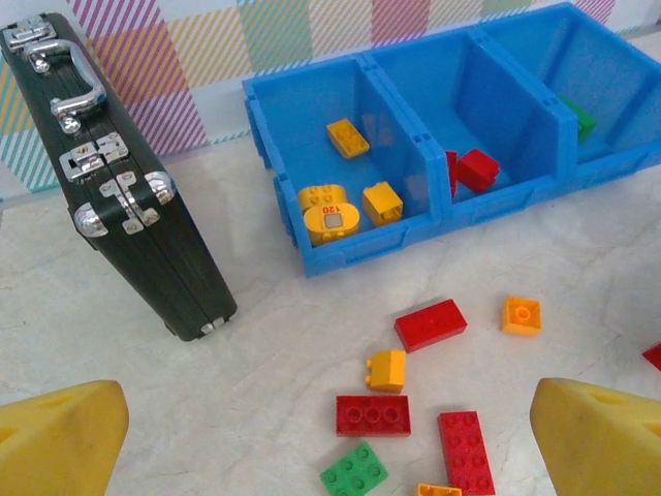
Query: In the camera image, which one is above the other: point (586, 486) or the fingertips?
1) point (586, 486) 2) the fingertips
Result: 2)
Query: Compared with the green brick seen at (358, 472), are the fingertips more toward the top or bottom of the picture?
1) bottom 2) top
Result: 2)
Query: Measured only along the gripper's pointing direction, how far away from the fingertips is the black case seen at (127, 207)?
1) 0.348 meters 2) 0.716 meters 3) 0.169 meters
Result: 3)
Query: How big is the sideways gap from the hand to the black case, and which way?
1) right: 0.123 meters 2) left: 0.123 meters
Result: 2)
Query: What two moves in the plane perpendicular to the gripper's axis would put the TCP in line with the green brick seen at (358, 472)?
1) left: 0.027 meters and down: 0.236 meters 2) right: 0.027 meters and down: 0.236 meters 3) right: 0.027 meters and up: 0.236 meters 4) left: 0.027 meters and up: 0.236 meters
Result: 2)
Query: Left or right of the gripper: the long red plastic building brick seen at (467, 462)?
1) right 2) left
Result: 1)
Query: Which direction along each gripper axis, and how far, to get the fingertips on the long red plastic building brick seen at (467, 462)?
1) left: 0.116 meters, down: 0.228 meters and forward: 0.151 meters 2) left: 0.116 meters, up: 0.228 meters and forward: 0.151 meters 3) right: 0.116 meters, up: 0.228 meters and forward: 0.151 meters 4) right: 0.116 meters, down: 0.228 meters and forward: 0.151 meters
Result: 4)
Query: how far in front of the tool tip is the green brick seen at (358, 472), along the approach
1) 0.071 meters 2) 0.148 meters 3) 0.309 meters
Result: 2)
